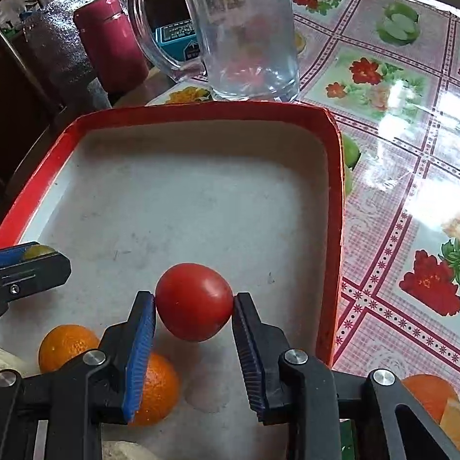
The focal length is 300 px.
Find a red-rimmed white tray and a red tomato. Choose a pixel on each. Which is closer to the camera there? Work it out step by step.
Red-rimmed white tray: pixel (237, 189), depth ≈ 18.3 cm
Red tomato: pixel (194, 300), depth ≈ 11.0 cm
Depths: 11.0 < 18.3
Answer: red tomato
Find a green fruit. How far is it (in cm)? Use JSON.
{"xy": [352, 154], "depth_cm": 18.0}
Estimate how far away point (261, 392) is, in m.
0.069
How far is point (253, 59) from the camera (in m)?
0.198
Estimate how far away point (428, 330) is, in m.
0.107
